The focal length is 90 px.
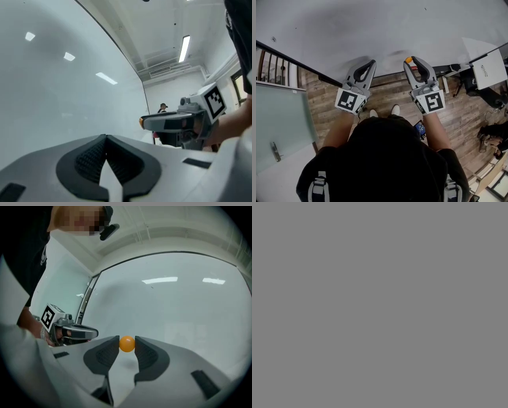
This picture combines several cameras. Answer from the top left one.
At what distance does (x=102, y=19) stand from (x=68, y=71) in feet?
7.766

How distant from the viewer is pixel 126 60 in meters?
0.623

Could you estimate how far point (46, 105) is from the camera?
0.087 meters

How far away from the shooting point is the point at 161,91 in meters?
4.370

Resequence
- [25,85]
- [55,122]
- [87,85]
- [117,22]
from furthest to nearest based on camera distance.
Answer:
1. [117,22]
2. [87,85]
3. [55,122]
4. [25,85]

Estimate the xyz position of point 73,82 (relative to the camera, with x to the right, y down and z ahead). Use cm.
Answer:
(-9.7, -3.4, 13.9)

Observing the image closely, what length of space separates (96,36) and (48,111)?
313mm

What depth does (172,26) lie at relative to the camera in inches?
82.87

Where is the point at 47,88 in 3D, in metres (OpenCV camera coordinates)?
(-0.111, -0.016, 0.091)

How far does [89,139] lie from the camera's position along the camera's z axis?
0.299 feet

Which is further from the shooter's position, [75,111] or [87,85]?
[87,85]

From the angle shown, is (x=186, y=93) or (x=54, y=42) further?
(x=186, y=93)

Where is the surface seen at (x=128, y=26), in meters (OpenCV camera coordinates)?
(0.153, -2.012, 1.901)

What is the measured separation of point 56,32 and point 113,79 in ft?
0.753

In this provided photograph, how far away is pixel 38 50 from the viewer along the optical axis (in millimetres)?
77

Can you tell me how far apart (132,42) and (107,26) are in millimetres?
1082

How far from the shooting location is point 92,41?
22.6 centimetres

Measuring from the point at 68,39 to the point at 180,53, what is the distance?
11.205ft

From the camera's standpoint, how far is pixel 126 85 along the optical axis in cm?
43.9

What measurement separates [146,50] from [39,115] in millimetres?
3690

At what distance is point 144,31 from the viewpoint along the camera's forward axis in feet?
7.208

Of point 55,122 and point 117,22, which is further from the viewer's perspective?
point 117,22

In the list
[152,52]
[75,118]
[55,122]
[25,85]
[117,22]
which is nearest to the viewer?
[25,85]
